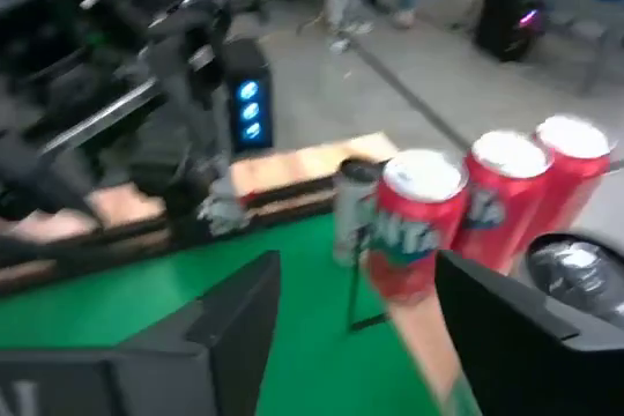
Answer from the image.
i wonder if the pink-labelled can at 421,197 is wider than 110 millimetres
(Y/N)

N

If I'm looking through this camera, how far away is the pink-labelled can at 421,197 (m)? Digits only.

0.245

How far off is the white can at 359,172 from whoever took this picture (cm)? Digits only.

44.8

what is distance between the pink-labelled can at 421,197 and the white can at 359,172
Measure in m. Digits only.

0.207

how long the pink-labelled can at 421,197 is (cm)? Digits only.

12.5

